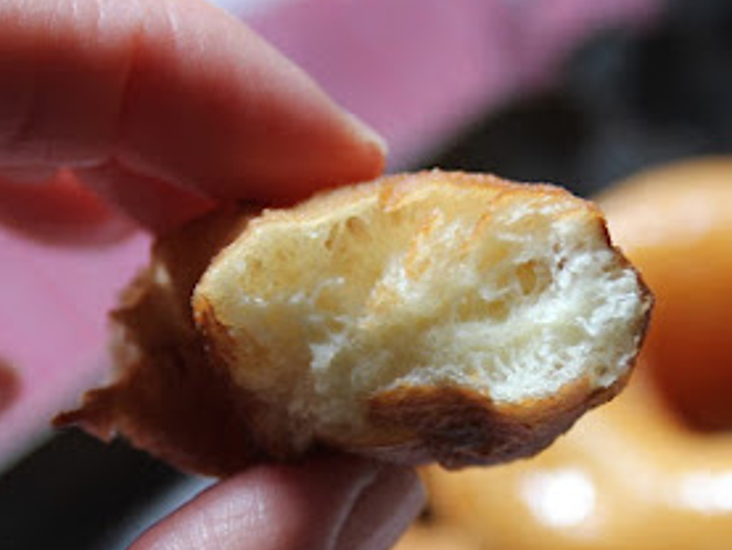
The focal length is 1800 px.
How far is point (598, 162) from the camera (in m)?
0.350
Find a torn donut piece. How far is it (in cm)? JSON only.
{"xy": [405, 321], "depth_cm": 16.4}
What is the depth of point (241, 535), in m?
0.169
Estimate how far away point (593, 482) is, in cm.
24.8
